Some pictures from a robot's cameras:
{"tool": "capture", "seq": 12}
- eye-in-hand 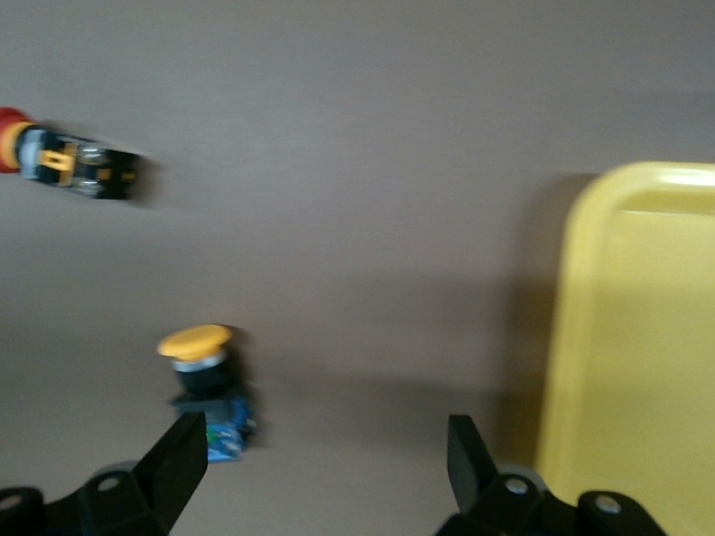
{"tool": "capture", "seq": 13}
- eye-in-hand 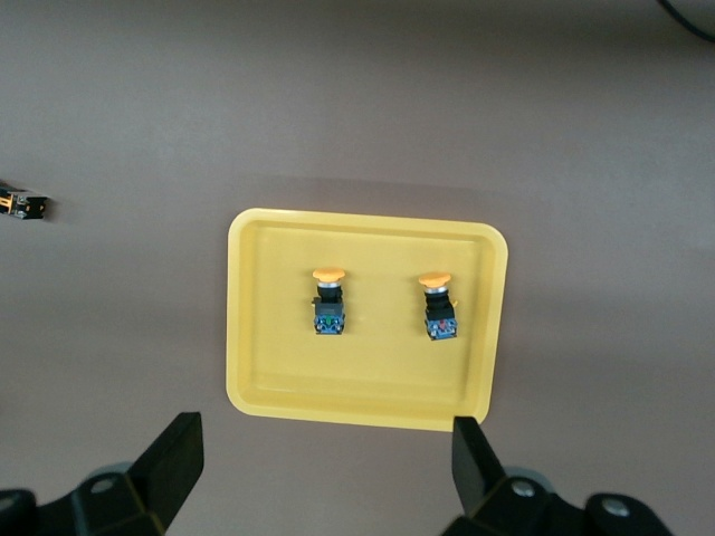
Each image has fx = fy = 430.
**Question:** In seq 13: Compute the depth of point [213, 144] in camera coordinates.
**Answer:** 0.533 m

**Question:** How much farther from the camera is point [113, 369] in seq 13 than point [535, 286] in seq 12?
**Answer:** 0.337 m

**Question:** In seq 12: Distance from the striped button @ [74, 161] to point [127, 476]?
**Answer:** 0.196 m

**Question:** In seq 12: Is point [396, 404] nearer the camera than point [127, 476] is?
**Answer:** Nope

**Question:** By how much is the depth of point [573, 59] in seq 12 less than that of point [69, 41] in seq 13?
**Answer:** 0.290 m

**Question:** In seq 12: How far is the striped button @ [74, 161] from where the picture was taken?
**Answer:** 0.237 m

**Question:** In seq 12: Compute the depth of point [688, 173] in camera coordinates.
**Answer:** 0.207 m

